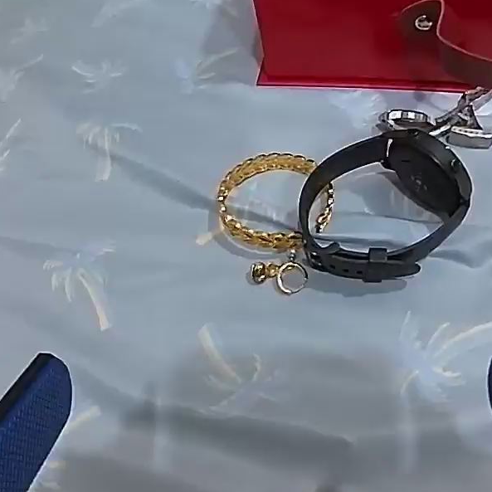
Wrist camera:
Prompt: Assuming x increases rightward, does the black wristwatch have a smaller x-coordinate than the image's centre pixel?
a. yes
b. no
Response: b.

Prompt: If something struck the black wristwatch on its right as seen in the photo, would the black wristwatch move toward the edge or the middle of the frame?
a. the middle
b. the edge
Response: a.

